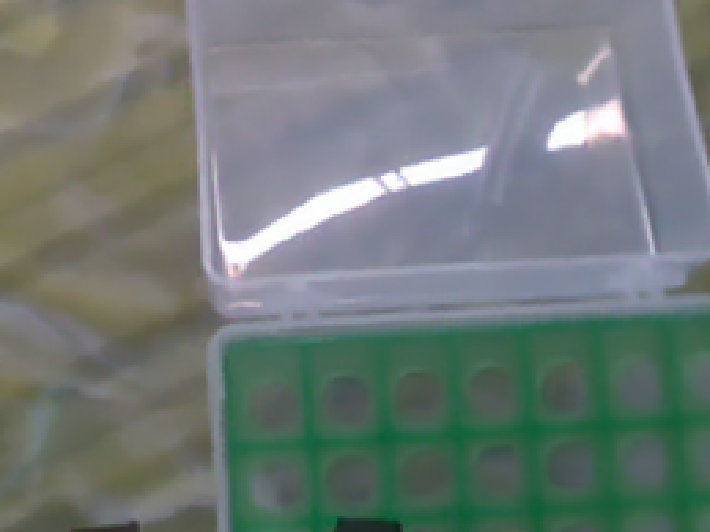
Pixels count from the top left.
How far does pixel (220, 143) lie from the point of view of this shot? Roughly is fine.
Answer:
Approximately 408 mm.
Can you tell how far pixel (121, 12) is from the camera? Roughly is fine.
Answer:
Approximately 405 mm.
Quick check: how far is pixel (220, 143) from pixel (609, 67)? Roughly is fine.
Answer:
Approximately 135 mm.
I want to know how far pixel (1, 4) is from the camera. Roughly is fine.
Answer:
Approximately 400 mm.
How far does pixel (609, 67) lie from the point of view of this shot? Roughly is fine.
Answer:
Approximately 426 mm.
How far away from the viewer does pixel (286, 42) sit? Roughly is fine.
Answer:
Approximately 411 mm.
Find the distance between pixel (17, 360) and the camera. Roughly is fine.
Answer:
Approximately 402 mm.
